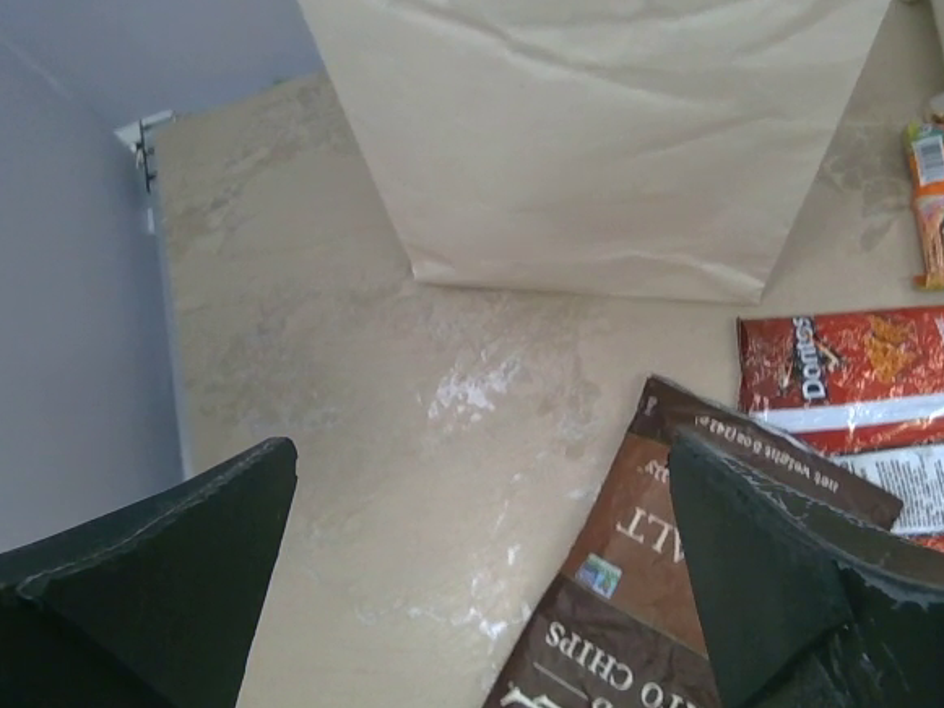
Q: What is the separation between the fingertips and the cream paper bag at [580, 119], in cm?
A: The gap is 19.5 cm.
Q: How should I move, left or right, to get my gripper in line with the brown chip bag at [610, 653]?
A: Right.
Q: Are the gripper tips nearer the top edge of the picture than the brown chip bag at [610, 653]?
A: Yes.
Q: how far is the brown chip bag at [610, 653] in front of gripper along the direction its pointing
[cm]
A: The brown chip bag at [610, 653] is 3.4 cm ahead.
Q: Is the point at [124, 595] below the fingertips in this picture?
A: Yes.
